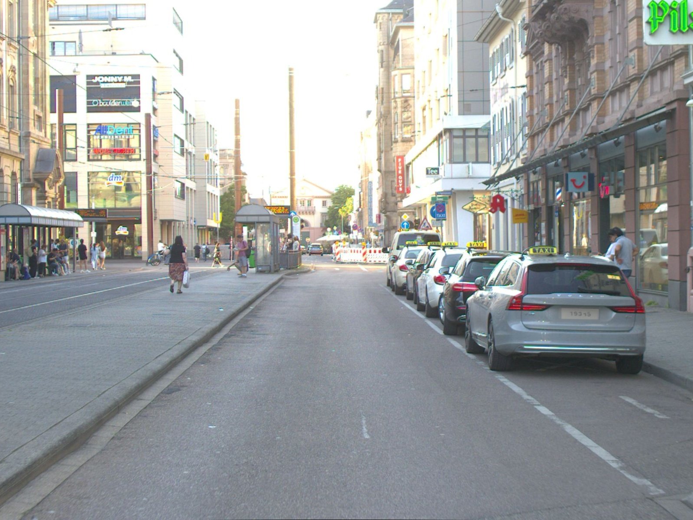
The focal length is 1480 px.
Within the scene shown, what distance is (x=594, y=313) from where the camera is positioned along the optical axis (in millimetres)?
17463

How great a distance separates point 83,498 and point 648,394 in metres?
8.60

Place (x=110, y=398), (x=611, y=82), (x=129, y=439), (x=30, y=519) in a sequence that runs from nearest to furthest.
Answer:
(x=30, y=519) < (x=129, y=439) < (x=110, y=398) < (x=611, y=82)

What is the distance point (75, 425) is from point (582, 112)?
106 ft

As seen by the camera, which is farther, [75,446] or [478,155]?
[478,155]

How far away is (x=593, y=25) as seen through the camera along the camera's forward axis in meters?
39.1

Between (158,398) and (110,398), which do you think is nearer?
(110,398)

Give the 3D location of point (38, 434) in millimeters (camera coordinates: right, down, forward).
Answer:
(-2232, 1255, 10749)

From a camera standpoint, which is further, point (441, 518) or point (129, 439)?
point (129, 439)

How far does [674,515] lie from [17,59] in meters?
72.2

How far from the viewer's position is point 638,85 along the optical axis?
3457 cm

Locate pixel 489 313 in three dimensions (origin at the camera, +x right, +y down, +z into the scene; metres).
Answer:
(1.97, 0.74, 20.49)

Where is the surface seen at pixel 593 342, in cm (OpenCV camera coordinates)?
(289, 96, 1742)

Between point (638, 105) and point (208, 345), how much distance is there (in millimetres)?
17191

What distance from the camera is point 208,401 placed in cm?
1440

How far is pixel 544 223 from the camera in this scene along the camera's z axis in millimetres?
50191

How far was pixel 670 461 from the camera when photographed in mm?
10957

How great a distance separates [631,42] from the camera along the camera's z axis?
119 ft

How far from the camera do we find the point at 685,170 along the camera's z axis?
96.4ft

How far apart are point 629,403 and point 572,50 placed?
1226 inches

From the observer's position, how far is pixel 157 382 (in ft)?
49.5

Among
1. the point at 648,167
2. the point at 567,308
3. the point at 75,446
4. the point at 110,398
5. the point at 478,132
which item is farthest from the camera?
the point at 478,132

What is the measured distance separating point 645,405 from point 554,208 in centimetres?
3315
